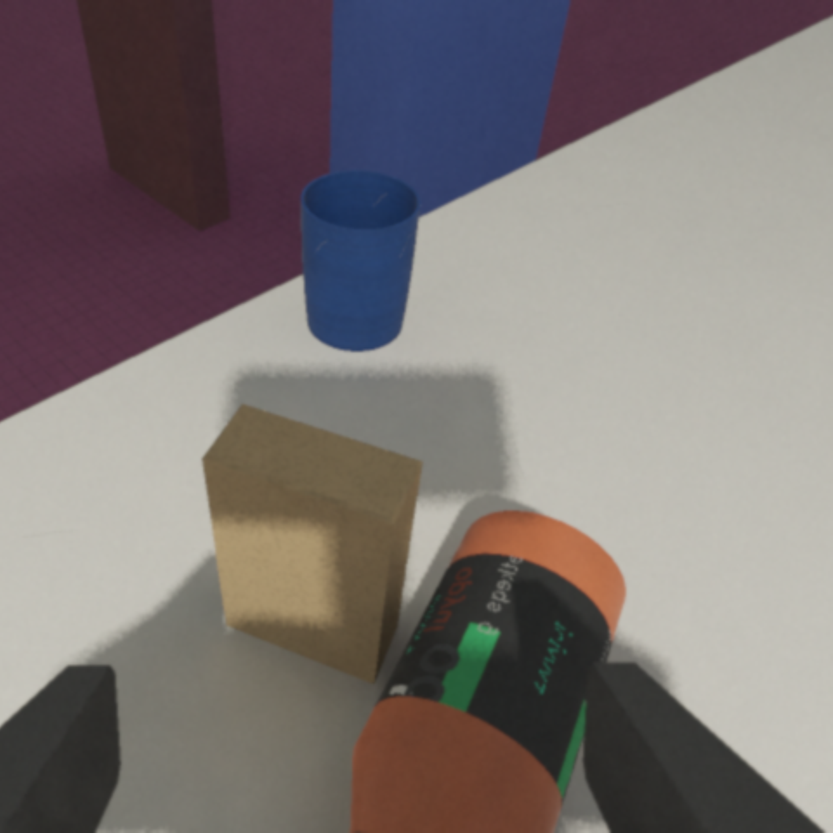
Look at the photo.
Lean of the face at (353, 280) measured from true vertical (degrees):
1
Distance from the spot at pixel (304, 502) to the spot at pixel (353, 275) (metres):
0.131
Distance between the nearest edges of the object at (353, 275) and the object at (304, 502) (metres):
0.104
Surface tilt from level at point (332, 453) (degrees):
0
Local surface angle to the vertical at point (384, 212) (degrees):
1
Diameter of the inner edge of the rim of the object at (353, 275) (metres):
0.041
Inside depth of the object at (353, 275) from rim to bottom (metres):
0.051
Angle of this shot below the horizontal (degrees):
44
